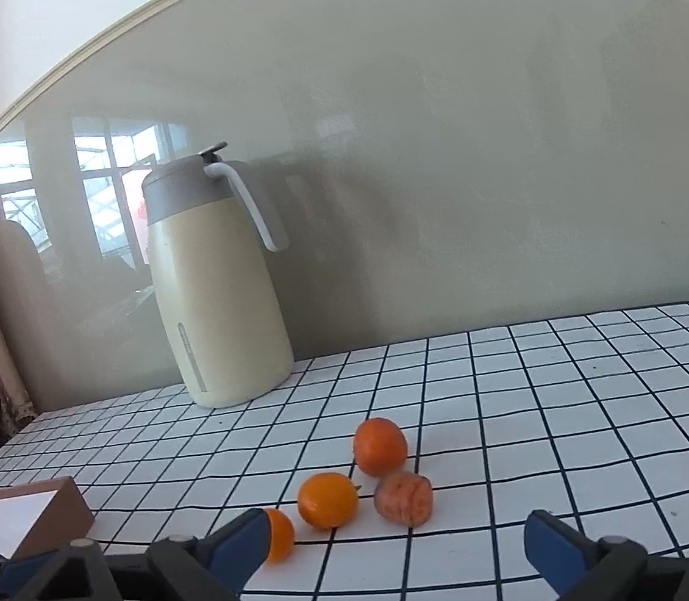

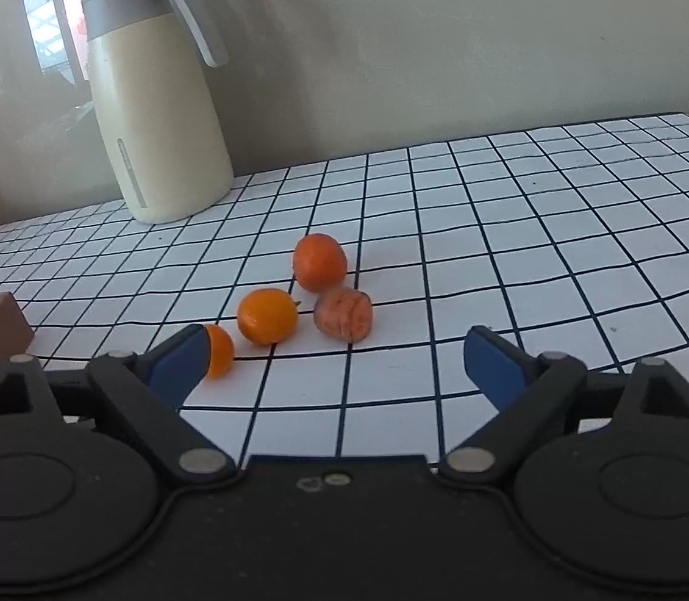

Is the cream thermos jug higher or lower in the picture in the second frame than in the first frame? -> higher
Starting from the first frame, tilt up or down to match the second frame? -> down
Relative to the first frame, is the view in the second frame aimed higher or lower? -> lower
